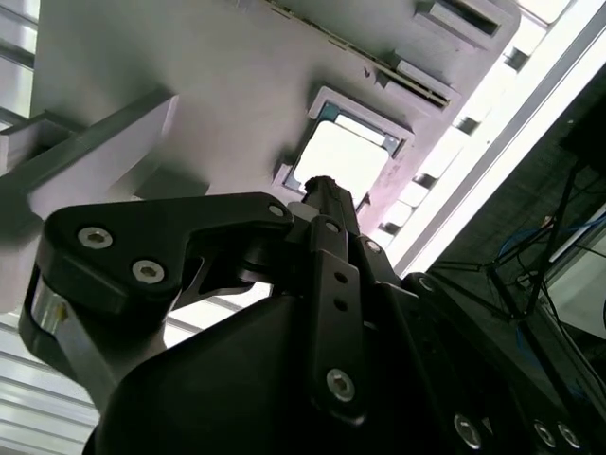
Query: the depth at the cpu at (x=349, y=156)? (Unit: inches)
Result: Roughly 8.1 in from the viewpoint.
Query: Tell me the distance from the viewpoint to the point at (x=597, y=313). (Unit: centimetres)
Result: 121.6 cm, roughly.
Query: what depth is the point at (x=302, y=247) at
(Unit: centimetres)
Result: 11.5 cm, roughly.
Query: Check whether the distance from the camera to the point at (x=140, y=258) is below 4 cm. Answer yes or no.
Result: No
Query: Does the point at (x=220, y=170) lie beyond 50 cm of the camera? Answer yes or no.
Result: No
